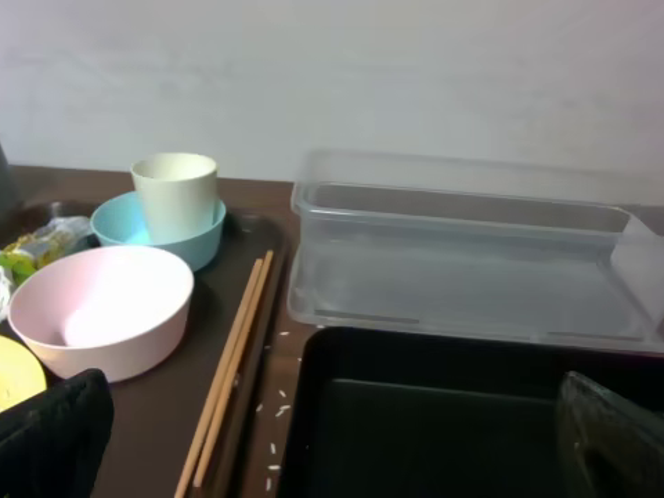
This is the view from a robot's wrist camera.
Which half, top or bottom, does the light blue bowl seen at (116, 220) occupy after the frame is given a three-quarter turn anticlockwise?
Top
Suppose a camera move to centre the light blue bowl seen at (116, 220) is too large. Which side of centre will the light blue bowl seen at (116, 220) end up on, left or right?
Right
